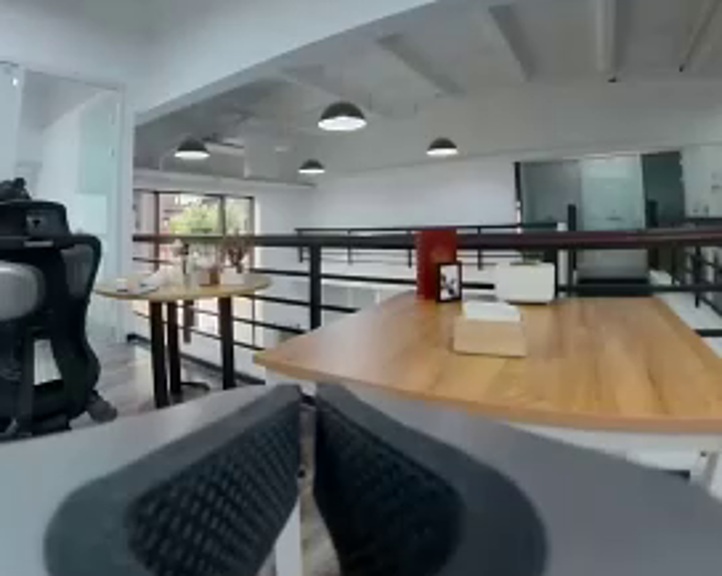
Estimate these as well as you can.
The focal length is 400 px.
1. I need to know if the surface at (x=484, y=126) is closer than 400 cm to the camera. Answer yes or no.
No
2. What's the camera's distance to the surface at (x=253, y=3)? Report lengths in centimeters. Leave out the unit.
232.0
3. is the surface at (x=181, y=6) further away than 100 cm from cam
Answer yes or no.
Yes
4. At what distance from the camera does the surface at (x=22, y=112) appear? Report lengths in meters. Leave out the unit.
2.425
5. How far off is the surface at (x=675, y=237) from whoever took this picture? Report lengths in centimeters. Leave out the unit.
143.8
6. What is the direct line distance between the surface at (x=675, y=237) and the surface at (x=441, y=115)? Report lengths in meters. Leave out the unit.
6.352
